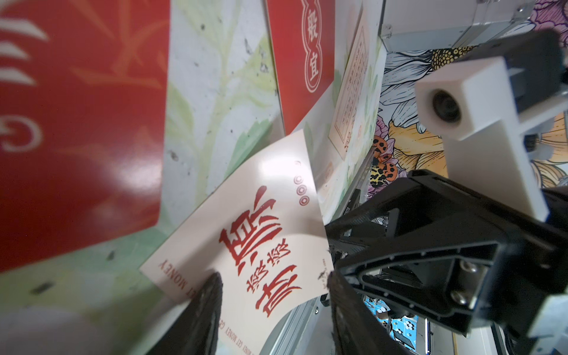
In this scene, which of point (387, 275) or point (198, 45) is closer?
point (198, 45)

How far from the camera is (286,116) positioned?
0.398 ft

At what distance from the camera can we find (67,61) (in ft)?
0.137

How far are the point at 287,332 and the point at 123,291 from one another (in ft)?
0.622

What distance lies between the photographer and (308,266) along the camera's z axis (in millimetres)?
147

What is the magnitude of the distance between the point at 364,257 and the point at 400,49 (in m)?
0.422

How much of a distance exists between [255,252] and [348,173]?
0.233 metres

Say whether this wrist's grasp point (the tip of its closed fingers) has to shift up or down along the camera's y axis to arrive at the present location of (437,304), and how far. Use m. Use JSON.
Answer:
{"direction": "down", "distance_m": 0.025}

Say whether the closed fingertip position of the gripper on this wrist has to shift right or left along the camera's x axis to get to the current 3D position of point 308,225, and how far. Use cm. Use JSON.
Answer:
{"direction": "right", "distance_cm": 2.1}

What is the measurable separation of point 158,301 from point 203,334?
2.0 centimetres

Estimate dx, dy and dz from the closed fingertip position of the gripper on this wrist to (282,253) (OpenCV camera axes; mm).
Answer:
(3, 3, 43)

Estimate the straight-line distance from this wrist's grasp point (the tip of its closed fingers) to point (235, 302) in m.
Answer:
0.036

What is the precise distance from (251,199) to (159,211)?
0.049 metres

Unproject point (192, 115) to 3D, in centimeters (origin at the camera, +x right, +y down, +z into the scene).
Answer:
(-3.0, -1.8, 6.9)

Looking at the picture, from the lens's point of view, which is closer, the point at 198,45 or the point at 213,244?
the point at 198,45

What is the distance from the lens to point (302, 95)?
0.442 ft

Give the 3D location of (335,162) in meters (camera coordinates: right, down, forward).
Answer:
(0.068, -0.010, 0.237)

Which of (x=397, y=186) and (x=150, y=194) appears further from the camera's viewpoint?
(x=397, y=186)

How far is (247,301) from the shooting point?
0.124 metres

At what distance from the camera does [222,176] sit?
0.087 metres

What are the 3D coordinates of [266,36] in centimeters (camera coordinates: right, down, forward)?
(-0.5, -6.0, 9.4)

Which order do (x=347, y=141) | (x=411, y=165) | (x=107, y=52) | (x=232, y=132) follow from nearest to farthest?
(x=107, y=52), (x=232, y=132), (x=347, y=141), (x=411, y=165)

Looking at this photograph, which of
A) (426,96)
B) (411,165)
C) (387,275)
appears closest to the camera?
(426,96)

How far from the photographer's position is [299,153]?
4.97 inches

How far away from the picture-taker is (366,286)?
0.417 feet

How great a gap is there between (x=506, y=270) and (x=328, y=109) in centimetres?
15.0

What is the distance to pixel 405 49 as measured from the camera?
1.232 ft
